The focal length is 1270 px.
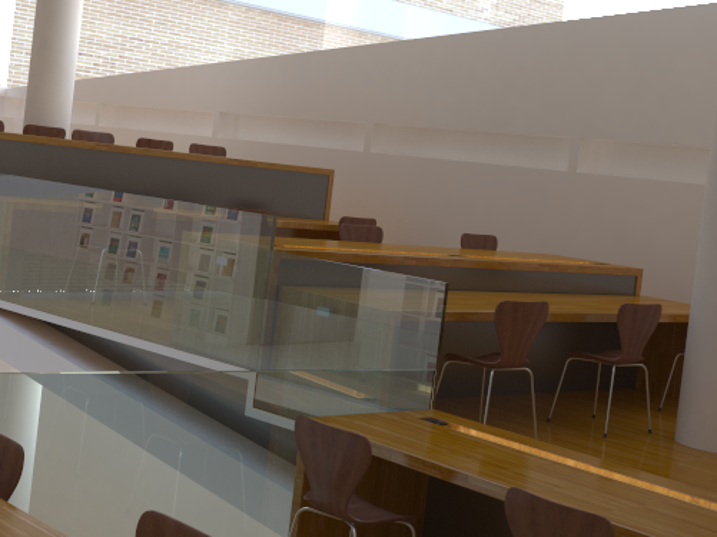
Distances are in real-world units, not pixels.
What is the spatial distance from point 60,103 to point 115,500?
25.0 feet

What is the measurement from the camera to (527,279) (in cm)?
763

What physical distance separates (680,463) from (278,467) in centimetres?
218

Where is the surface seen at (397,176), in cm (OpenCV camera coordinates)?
(33, -78, 1080)

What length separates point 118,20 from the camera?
14.2m

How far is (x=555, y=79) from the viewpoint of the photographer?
9.64 metres

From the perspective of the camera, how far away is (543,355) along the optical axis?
25.4 feet

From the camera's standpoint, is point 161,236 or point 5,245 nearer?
point 161,236

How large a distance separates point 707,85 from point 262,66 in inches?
189

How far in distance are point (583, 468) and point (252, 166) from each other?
5388mm

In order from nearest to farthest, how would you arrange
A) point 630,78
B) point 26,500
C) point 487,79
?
1. point 26,500
2. point 630,78
3. point 487,79

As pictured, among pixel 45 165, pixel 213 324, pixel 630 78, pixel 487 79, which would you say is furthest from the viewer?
pixel 487 79

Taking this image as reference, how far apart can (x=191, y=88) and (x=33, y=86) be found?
1.91 meters

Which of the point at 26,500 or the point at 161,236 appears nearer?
the point at 26,500

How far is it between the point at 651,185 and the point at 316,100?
144 inches

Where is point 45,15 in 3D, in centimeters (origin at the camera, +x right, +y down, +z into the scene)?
(-288, -233, 1146)

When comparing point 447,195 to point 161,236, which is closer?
point 161,236

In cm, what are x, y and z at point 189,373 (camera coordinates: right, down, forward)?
(-62, 38, 469)

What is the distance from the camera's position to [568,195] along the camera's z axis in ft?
31.3

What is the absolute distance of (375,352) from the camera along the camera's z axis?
573cm

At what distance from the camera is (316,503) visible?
178 inches

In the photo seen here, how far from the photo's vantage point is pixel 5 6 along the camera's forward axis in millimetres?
15821

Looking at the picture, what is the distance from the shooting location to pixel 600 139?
946cm
